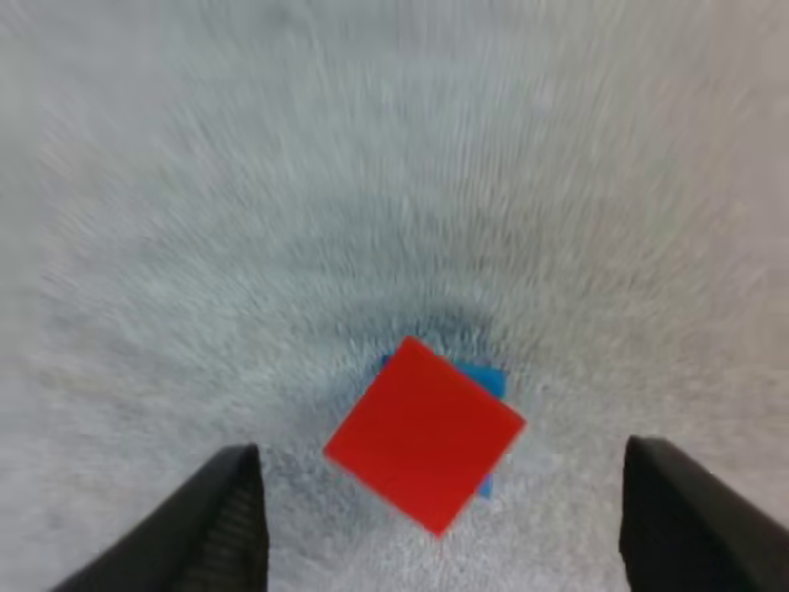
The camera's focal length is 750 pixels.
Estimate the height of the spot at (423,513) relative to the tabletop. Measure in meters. Its height is 0.075 m.
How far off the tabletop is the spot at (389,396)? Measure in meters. Its height is 0.075 m.
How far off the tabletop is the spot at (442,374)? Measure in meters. It's 0.075 m up.
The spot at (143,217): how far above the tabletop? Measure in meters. It's 0.000 m up.
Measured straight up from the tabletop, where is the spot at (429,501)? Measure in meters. Its height is 0.075 m.
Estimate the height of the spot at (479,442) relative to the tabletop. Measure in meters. It's 0.076 m up.
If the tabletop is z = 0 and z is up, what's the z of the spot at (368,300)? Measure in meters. It's 0.000 m up.
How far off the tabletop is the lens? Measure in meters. It's 0.275 m up.
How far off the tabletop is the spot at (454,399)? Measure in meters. It's 0.076 m up.
